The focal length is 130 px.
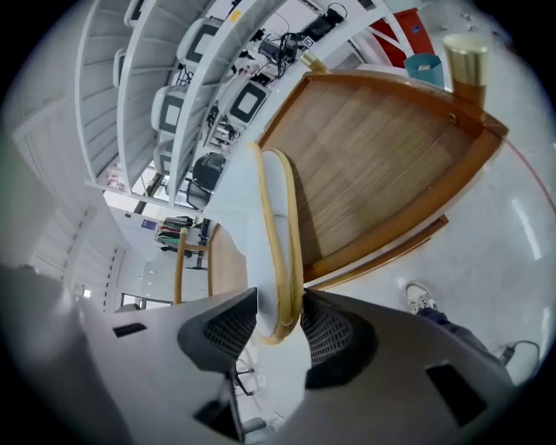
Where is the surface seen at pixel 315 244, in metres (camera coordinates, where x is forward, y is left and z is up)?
(0.112, -0.034, -0.016)

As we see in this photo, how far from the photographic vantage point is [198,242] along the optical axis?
12.100 feet

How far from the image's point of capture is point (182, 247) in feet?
1.537

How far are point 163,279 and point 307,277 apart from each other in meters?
3.922

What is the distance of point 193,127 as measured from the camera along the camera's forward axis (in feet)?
2.337

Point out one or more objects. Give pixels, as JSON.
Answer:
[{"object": "slipper", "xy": [278, 218]}]

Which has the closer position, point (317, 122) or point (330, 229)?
point (330, 229)

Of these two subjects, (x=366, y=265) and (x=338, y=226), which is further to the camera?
(x=338, y=226)

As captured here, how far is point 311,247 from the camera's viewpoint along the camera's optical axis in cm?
11.6

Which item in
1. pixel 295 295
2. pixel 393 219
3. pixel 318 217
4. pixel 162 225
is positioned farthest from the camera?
pixel 162 225

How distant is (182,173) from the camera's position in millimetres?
1019

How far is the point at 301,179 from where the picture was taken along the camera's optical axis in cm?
14.3

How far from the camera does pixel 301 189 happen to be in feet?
0.458

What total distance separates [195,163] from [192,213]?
1.521 ft

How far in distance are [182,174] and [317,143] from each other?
1.297 metres

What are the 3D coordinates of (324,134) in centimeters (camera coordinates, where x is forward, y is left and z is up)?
(12.3, -5.3, 10.2)

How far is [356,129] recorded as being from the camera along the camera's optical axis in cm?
9.1

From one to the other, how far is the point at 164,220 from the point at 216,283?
4.252 metres
